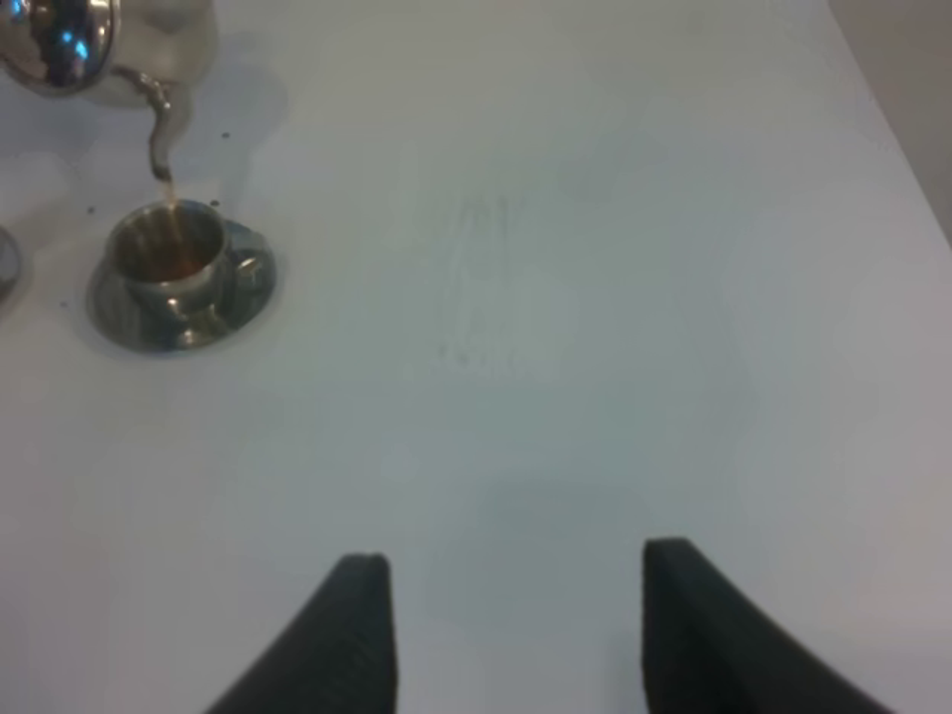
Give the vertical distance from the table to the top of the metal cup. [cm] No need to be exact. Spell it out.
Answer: Five centimetres
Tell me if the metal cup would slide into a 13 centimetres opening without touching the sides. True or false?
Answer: True
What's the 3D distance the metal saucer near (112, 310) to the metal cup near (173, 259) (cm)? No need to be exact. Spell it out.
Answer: Four centimetres
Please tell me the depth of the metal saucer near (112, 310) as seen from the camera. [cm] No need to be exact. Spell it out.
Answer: Forty-seven centimetres
